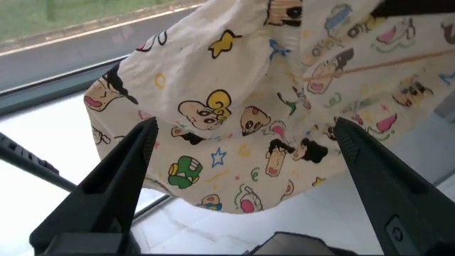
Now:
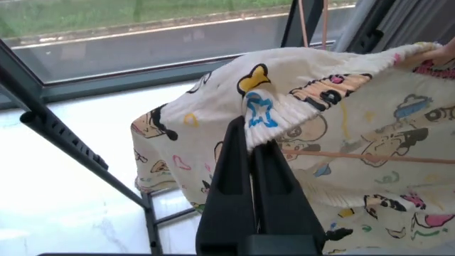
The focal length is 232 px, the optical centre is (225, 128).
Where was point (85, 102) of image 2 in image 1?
[11, 126]
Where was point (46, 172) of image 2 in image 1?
out of view
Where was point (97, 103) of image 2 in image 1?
[27, 124]
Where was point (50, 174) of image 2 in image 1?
out of view
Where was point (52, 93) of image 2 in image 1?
out of view
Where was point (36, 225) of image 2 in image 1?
out of view
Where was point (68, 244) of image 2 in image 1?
out of view
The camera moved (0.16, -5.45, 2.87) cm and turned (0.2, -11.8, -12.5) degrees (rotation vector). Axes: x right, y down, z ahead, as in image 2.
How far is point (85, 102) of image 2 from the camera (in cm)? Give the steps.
In image 1: (11, 126)
Lens distortion: small
Corrected for the turn = (11, 126) rotated by (-0.2, 11.8, 12.5) degrees = (90, 92)
Shift in y = 92 - 102 = -10 px
Pixels from centre = 92 - 128 = -36 px
Depth = (focal length × move down - pixels from centre × move ahead) / shift = (232 × (-5.45) - (-36) × 2.87) / (-10) = (-1264.4 - (-103.32)) / (-10) = -1161.08 / (-10) = 116.1 cm
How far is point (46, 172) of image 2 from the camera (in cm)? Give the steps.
In image 1: out of view, so can't triangulate
Estimated depth ≈ 95.4 cm
